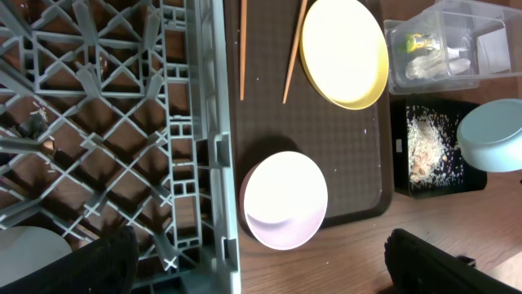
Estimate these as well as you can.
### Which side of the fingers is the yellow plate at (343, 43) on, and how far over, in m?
About 0.131 meters right, I think.

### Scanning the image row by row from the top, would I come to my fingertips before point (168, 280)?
Yes.

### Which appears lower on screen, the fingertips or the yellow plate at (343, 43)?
The fingertips are lower in the shot.

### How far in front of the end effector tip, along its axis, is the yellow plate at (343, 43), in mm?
392 millimeters more.

